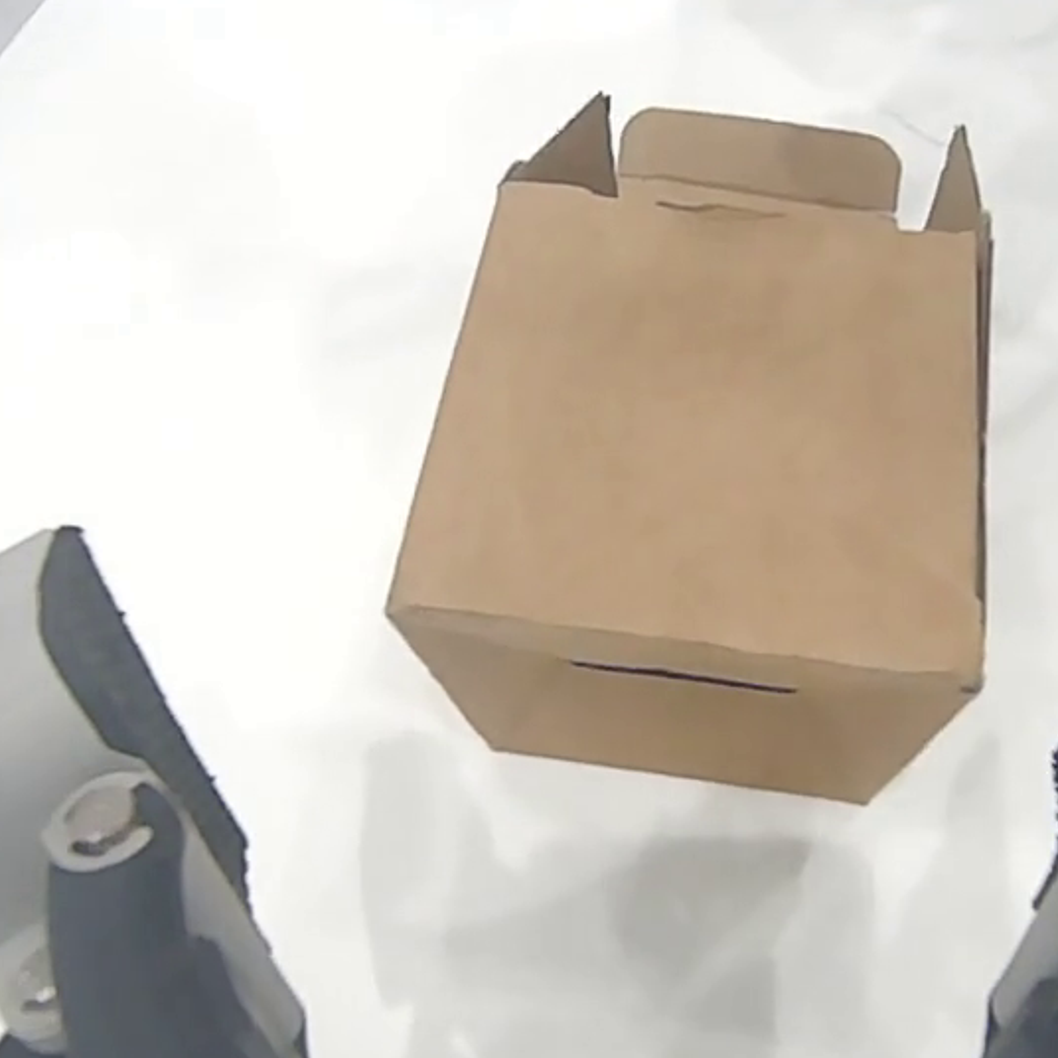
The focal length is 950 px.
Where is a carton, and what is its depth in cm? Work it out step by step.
Position in the image: (713, 456)
Edge pixels: (435, 421), (983, 476)
Apparent size = sqrt((983 - 435)^2 + (476 - 421)^2) = 551 px
True size ≈ 7.3 cm
Distance from the camera = focal length * true size / apparent size = 950 * 7.3 / 551 = 12.6 cm
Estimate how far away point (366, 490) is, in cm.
22.8
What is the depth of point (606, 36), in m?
0.294
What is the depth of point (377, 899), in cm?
18.7
